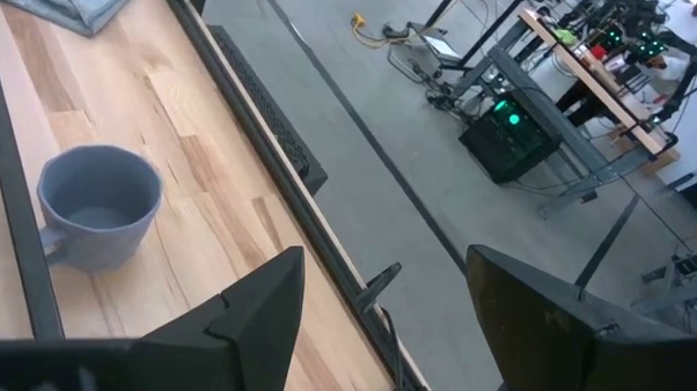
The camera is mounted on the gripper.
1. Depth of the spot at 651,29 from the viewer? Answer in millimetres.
2276 mm
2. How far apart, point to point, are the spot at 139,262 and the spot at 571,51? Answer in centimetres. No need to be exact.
270 cm
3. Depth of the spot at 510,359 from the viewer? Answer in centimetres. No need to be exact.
8 cm
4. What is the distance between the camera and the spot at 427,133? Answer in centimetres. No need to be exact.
254 cm
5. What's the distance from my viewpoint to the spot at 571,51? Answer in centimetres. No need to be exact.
232 cm
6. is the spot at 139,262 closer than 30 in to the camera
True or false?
true
